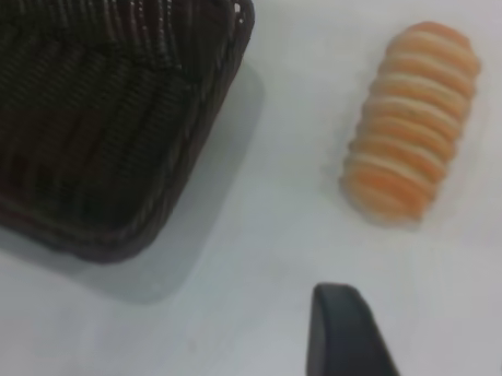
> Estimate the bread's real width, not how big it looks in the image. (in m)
0.061
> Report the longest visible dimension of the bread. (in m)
0.144
